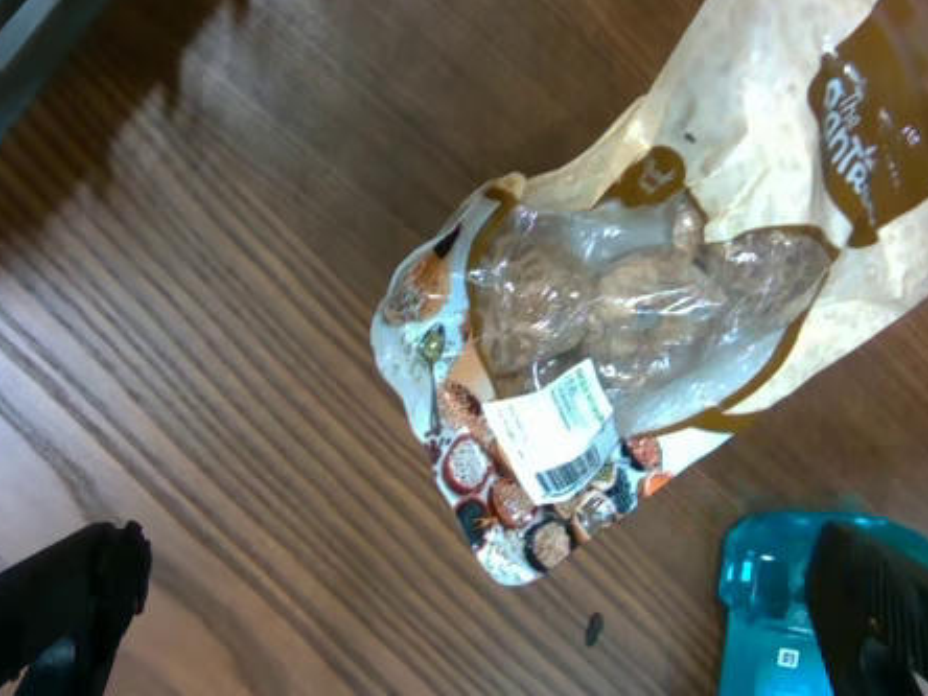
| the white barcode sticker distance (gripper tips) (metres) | 0.124 |
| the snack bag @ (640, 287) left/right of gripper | right |
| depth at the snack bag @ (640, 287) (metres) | 0.209 |
